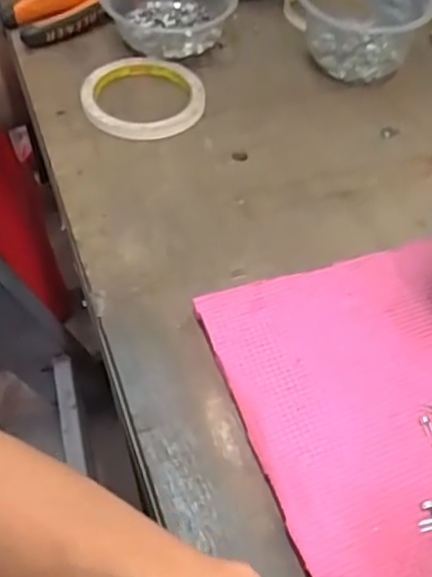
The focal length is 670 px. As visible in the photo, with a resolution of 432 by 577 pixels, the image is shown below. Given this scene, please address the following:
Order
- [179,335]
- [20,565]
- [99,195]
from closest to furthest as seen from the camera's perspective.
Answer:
[20,565], [179,335], [99,195]

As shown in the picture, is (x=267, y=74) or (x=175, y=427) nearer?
(x=175, y=427)

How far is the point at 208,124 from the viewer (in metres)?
0.557

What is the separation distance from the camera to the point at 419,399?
38.1 centimetres

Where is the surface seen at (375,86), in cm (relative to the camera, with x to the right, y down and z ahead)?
(14.0, -17.6, 59.5)

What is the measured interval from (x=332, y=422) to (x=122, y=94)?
34.8cm

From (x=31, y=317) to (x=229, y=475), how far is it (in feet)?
2.096

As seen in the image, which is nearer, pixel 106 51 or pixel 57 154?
pixel 57 154

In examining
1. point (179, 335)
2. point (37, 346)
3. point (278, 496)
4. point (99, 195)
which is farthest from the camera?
point (37, 346)

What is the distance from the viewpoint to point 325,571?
1.058 feet

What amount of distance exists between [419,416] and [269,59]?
0.375 metres

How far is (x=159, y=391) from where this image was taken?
40.0 cm

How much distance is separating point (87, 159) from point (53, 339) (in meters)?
0.563

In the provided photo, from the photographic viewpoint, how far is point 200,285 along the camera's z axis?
448mm

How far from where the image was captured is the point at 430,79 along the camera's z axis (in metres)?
0.596

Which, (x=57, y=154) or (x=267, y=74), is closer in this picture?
(x=57, y=154)

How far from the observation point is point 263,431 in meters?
0.372

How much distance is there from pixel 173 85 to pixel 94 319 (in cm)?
24.5

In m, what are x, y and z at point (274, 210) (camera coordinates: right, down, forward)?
(0.043, -0.057, 0.498)

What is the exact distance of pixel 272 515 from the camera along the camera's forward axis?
35.0 centimetres

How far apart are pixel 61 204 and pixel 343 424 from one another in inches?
10.38

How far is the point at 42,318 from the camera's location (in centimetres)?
97.5

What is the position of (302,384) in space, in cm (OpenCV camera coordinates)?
(5.1, 5.6, 39.0)
